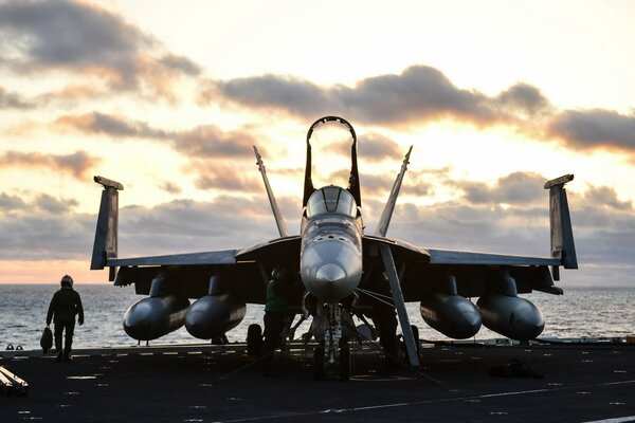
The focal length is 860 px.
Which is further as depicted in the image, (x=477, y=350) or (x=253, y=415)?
(x=477, y=350)

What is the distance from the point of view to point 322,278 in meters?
12.3

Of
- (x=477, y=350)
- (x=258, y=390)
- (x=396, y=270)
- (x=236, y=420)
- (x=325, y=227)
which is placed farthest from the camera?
(x=477, y=350)

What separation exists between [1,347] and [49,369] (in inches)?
1540

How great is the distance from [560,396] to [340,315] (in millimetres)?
4054

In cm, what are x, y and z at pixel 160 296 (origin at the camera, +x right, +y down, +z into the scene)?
(-336, 182, 1845)

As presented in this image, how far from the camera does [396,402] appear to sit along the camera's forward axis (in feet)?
34.3

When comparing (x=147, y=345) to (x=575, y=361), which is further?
(x=147, y=345)

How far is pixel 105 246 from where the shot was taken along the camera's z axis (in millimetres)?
19250

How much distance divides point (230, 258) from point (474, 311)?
16.3 feet

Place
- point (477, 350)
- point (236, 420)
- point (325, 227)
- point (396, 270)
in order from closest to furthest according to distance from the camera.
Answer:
point (236, 420) < point (325, 227) < point (396, 270) < point (477, 350)

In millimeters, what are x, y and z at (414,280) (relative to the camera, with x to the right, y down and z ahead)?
(2235, 1600, 19922)

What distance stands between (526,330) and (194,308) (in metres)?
6.61

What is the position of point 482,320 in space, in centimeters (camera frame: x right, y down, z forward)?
(332, 221, 1739)

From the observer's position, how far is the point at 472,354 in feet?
69.0

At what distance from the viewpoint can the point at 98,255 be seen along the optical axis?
1912 centimetres

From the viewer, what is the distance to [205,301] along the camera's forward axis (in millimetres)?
17000

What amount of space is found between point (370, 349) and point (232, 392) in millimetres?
12290

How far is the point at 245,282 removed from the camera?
20.0 meters

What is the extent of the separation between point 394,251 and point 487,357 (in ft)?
15.3

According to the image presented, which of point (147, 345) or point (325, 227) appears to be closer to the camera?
point (325, 227)

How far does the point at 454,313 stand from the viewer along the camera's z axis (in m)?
16.5

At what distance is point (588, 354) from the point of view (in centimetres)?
2033
